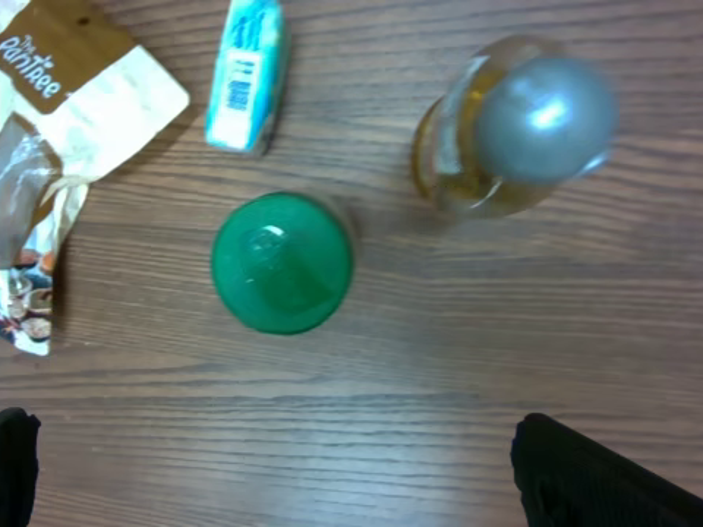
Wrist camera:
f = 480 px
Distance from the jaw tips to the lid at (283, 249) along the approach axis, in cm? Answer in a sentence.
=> Counting only the direction the gripper points, the lid at (283, 249) is ahead of the jaw tips by 12.5 cm.
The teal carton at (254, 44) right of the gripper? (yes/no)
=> no
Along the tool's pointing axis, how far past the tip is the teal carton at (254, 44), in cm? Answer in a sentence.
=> In the gripper's forward direction, the gap from the tips to the teal carton at (254, 44) measures 18.6 cm.
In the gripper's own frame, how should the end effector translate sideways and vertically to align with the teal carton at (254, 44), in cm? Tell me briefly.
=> Go 1.8 cm left and 7.1 cm up.
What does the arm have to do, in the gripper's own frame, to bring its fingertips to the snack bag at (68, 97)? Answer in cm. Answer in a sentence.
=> The gripper should go 12.1 cm left, 4.5 cm up and 19.8 cm forward.
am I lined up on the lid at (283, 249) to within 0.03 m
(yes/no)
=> yes
